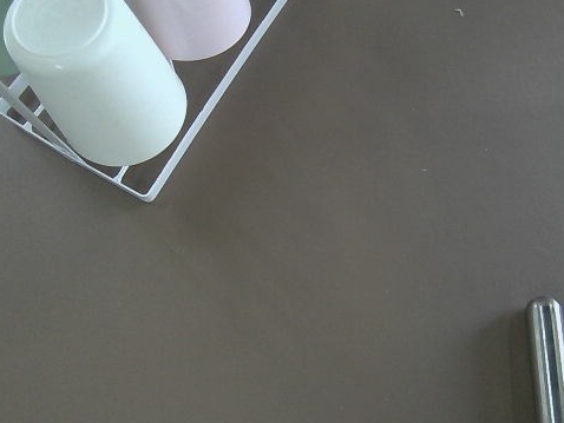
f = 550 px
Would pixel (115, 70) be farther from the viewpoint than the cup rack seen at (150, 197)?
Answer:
No
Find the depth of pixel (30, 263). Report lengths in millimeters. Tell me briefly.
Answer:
Pixel (30, 263) has a depth from the camera of 399 mm.
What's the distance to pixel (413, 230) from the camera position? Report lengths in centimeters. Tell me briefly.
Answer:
Pixel (413, 230) sits 40.3 cm from the camera.
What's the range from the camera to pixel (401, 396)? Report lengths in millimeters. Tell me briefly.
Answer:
Seen from the camera, pixel (401, 396) lies at a depth of 373 mm.
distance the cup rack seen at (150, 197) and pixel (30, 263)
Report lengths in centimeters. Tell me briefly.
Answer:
The distance separating the cup rack seen at (150, 197) and pixel (30, 263) is roughly 9.7 cm.
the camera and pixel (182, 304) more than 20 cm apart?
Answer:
Yes
